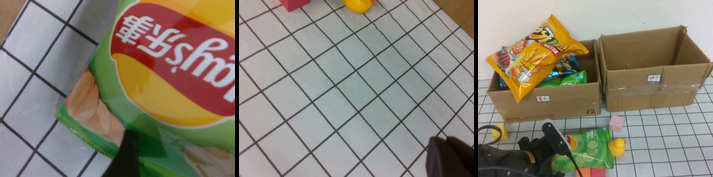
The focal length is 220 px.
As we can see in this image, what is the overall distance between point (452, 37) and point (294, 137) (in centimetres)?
31.5

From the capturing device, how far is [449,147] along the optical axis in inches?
3.95

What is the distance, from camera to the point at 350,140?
284mm

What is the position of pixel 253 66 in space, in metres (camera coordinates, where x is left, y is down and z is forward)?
(0.129, -0.034, 0.285)

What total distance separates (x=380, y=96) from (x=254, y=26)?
0.20 metres

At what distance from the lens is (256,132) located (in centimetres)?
25.9

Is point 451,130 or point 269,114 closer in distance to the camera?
point 269,114

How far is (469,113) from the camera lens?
34.8cm

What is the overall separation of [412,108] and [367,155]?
0.10m

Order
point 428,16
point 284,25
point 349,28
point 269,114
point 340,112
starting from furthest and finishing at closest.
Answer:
point 428,16
point 349,28
point 284,25
point 340,112
point 269,114

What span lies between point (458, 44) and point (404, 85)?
0.468 feet

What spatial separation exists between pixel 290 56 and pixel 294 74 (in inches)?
1.04

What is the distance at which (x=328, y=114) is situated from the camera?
0.946 feet

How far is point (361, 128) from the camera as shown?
29.4 centimetres

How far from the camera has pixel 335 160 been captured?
27.1 cm

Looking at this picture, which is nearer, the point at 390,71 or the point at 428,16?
the point at 390,71

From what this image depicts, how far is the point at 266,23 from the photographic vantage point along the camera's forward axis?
1.018 feet

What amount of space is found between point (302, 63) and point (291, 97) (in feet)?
0.17

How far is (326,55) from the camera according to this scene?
31.8cm

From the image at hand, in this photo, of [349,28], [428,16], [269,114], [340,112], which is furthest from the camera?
[428,16]

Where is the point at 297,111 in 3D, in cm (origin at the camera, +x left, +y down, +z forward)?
(7.3, 2.3, 27.9)

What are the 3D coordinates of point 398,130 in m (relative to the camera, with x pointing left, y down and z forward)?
(-0.059, 0.052, 0.307)
